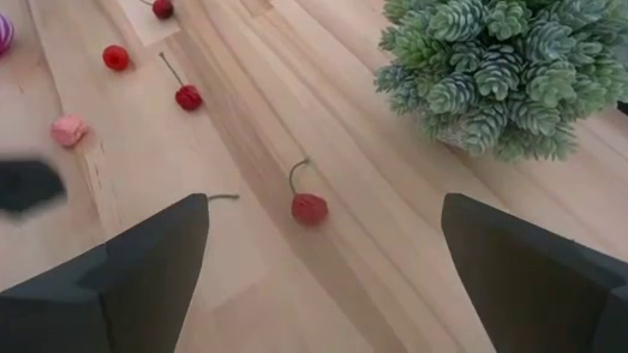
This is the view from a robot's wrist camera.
Q: How far vertically does the bushy plant at column 515, row 22 sit from the gripper's forward line, in the gripper's own frame (centimeters)?
A: Up by 4.3 centimetres.
Q: how far is the green stem at column 304, row 161 away from the gripper tips
(Unit: centimeters)
A: 19.7 centimetres.
Q: What's the camera depth reading for the bushy plant at column 515, row 22 (centimeters)?
A: 19.0 centimetres.
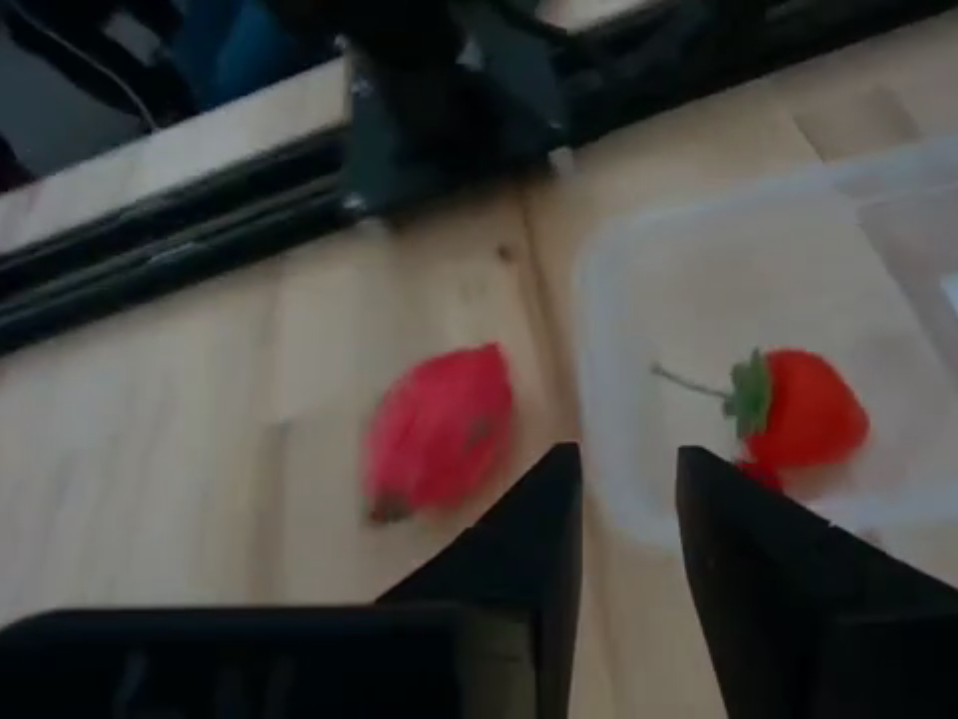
Q: how far is the strawberry at column 436, row 442 away from the gripper tips
(Unit: centimeters)
A: 12.8 centimetres.
Q: What's the camera depth reading for the green stem at column 683, row 382 (centimeters)?
A: 25.0 centimetres.
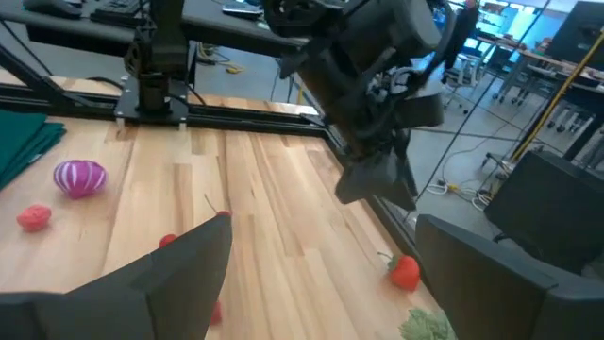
Q: how far is the purple-striped ball at column 80, row 176 away from the gripper tips
(Unit: centimeters)
A: 38.3 centimetres.
